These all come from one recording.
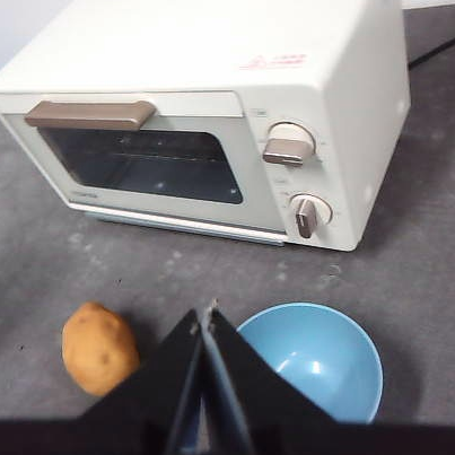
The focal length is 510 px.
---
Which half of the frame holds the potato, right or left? left
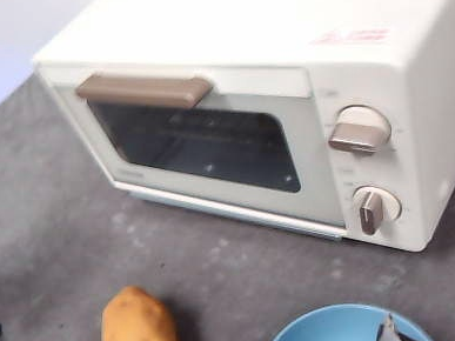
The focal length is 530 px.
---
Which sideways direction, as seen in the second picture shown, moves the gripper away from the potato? right
